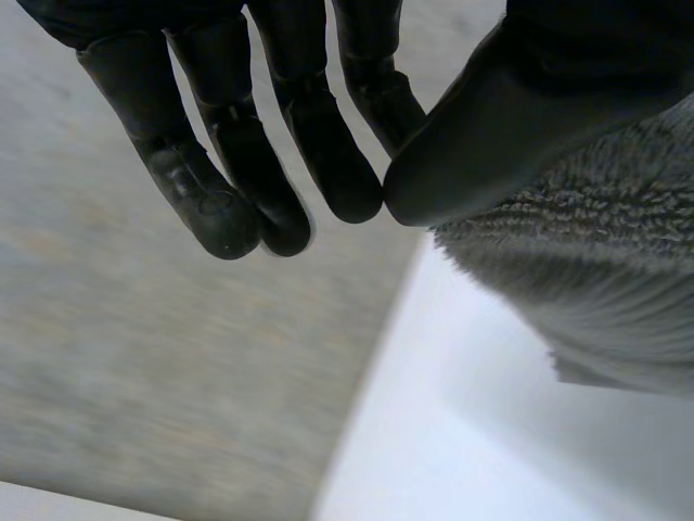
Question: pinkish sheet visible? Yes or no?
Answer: no

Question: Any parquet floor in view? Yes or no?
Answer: no

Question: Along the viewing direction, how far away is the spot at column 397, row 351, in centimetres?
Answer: roughly 57.8 cm

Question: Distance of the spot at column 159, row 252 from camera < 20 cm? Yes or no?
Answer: no

